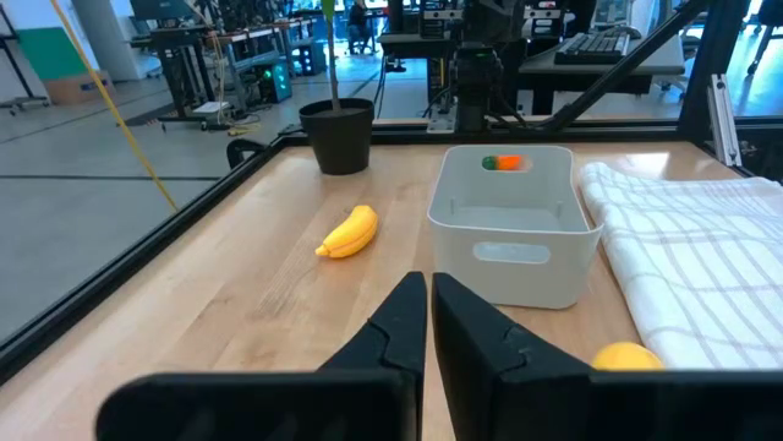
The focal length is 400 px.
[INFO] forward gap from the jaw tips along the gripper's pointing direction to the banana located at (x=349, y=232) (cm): 30.3
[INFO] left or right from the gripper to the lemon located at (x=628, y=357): right
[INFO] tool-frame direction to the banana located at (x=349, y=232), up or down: down
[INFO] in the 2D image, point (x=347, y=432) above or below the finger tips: below
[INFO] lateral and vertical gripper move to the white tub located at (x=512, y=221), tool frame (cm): right: 12.6 / down: 9.9
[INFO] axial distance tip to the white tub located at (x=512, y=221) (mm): 341
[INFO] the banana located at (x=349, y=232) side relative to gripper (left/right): left
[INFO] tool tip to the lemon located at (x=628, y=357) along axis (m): 0.112
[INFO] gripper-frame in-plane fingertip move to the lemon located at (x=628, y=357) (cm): right: 14.0 / down: 11.1
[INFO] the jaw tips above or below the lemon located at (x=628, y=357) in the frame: above
